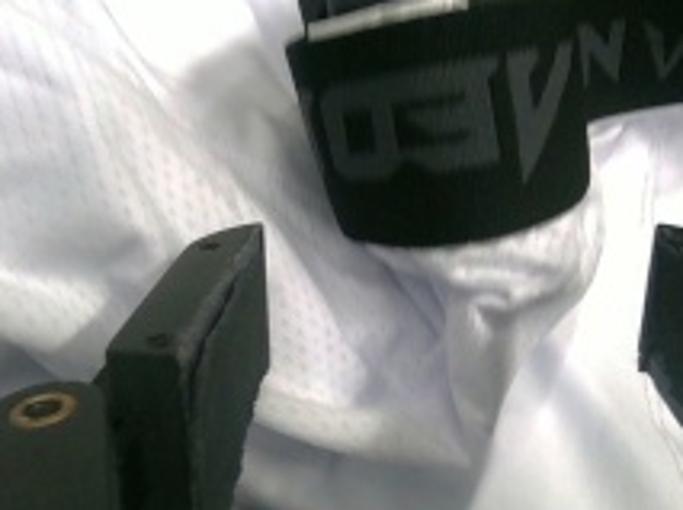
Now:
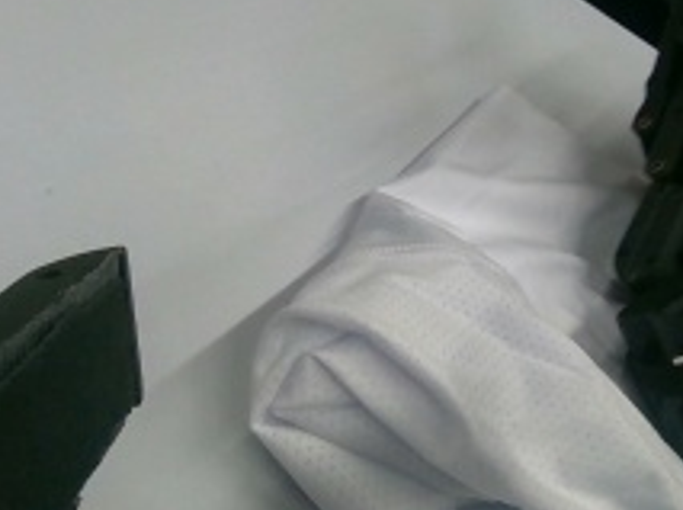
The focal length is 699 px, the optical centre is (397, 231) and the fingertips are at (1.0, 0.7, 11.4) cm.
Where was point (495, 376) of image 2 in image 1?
out of view
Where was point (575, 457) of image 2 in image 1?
[20, 220]
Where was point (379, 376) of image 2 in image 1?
out of view
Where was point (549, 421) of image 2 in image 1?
out of view
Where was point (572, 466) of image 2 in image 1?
[14, 235]
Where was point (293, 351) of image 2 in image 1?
out of view
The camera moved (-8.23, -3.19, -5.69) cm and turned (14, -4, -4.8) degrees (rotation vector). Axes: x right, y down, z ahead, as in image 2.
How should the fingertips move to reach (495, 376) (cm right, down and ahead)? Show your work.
In image 1: out of view, so can't triangulate
Depth ≈ 15.4 cm
Right of the camera = (x − centre x) × depth ÷ focal length = (495 − 397) × 15.4 ÷ 699 = 2.2 cm
Down from the camera = (y − centre y) × depth ÷ focal length = (376 − 231) × 15.4 ÷ 699 = 3.2 cm
From the fingertips = (right, down, depth) − fingertips = (2.2, 3.2, 15.4) − (1.0, 0.7, 11.4) = (1.2, 2.5, 4.0) cm
If I closed now, would that point be between the fingertips? no
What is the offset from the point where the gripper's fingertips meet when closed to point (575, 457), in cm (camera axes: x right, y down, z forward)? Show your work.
In image 1: (20, 220)
Lens distortion: small
Without the rotation = (20, 220) rotated by (-14, 4, 4.8) degrees = (69, 361)
Disparity in x = 69 − 575 = -506 px
Pixels from centre = 69 − 397 = -328 px
Depth = (focal length × move right − pixels from centre × move ahead) ÷ disparity = (699 × (-8.23) − (-328) × (-5.69)) ÷ (-506) = (-5752.77 − 1866.32) ÷ (-506) = -7619.09 ÷ (-506) = 15.1 cm
Right of the camera = (x − centre x) × depth ÷ focal length = (575 − 397) × 15.1 ÷ 699 = 3.8 cm
Down from the camera = (y − centre y) × depth ÷ focal length = (457 − 231) × 15.1 ÷ 699 = 4.9 cm
From the fingertips = (right, down, depth) − fingertips = (3.8, 4.9, 15.1) − (1.0, 0.7, 11.4) = (2.8, 4.2, 3.7) cm
If I closed now, would that point be between the fingertips? no
